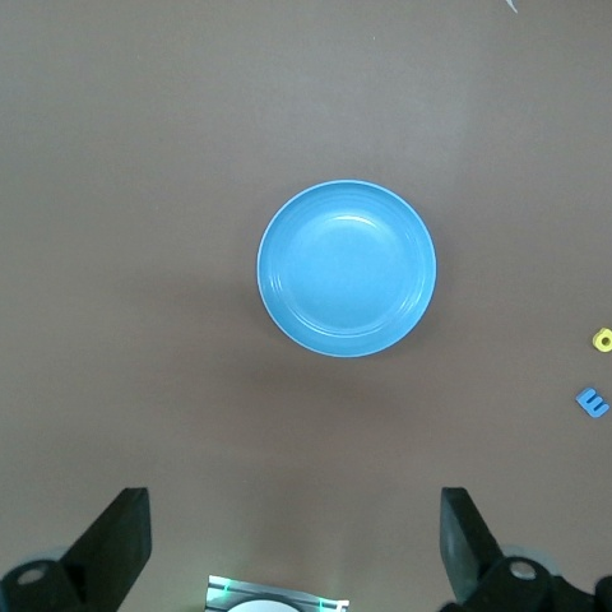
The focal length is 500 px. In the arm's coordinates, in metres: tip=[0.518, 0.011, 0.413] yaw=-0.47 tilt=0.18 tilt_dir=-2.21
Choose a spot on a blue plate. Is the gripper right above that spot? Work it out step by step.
Blue plate: at (347, 264)
Where the gripper would land: (329, 269)
Error right in the image ~ 0.021 m
Error up in the image ~ 0.006 m
Image right, in the arm's axes = (cos(yaw), sin(yaw)) = (cos(-0.47), sin(-0.47)) = (0.892, -0.453)
Image up, in the arm's axes = (-sin(yaw), cos(yaw)) = (0.453, 0.892)
Move = error right * image right + error up * image up = 0.021 * (0.892, -0.453) + 0.006 * (0.453, 0.892) = (0.021, -0.004) m
New position = tip + move = (0.518, 0.011) + (0.021, -0.004) = (0.539, 0.007) m
Length of the move = sqrt(0.021**2 + (-0.004)**2) = 0.021 m
Lined up (within 0.02 m)? 0.021 >= 0.02, so no
